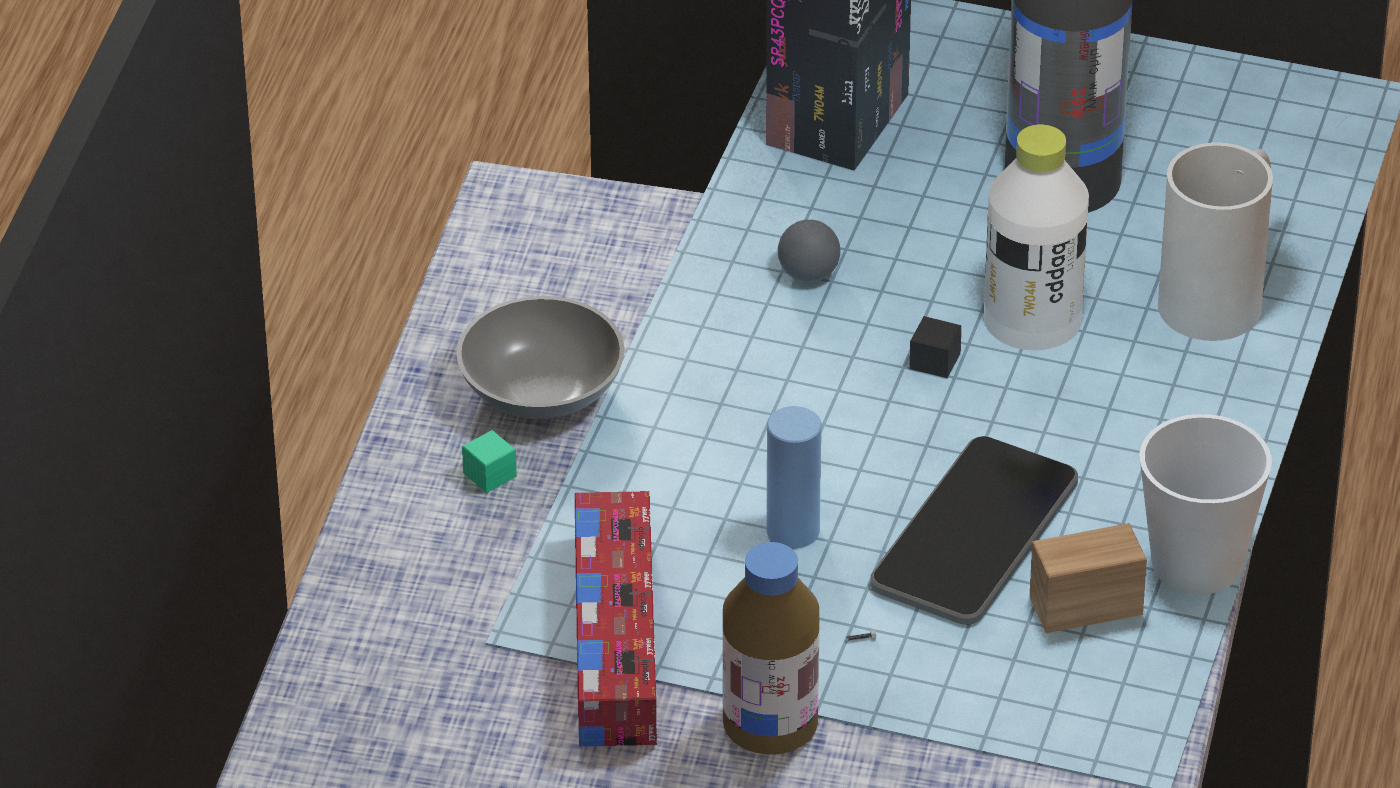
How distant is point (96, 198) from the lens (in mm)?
3147

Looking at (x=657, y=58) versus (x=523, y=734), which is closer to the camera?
(x=523, y=734)

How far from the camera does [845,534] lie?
3159mm

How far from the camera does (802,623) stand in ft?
9.73

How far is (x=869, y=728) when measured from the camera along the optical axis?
3040 mm

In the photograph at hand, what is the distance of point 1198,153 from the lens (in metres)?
3.27

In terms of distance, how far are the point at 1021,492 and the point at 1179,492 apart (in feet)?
0.33

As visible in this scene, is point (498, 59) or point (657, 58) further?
point (498, 59)

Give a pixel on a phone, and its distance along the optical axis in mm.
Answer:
(974, 530), 3149 mm

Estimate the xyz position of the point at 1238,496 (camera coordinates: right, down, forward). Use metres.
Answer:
(0.314, 0.060, 3.058)

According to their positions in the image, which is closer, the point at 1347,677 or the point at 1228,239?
the point at 1228,239

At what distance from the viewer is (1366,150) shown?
342.8 centimetres

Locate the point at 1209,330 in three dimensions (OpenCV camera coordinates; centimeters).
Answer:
(31.9, -4.0, 328.3)

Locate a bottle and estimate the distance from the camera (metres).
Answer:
(1036, 245), 3.226 metres

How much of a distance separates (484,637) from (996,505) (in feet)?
1.06

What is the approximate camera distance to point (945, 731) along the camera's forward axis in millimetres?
3035

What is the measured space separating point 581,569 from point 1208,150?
497 mm

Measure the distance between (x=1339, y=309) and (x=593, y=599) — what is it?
928 millimetres

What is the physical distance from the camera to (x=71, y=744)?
3.27 metres
